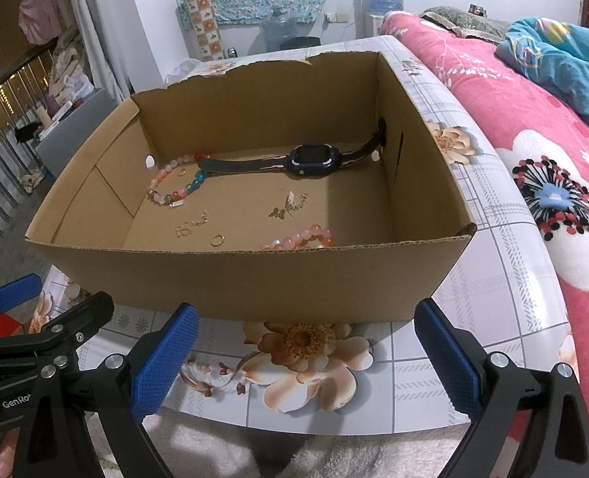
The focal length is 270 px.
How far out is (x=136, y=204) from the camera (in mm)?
292

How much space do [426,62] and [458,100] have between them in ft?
0.574

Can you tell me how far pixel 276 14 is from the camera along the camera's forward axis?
1497 millimetres

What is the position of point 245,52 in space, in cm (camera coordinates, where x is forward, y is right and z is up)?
(177.6, -40.9, 148.4)

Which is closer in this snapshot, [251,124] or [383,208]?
[383,208]

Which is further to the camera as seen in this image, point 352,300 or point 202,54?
point 202,54

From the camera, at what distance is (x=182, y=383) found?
17.8 cm

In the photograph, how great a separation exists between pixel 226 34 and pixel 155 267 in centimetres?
226.1

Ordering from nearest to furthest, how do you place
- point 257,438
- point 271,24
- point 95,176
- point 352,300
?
point 352,300
point 95,176
point 257,438
point 271,24

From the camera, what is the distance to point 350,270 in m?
0.112

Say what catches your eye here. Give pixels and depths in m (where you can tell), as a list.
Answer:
- bed [573,184]
- pink flowered blanket [506,83]: 0.315 m

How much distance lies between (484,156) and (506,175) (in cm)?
3.3

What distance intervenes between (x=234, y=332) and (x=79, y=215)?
0.186 metres

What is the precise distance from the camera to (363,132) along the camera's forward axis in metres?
0.284

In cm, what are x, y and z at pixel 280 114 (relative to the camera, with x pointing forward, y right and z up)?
(27.7, -1.6, 13.6)

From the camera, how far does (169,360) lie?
78 millimetres

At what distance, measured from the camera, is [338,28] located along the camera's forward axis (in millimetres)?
1597

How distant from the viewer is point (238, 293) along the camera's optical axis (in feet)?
0.473
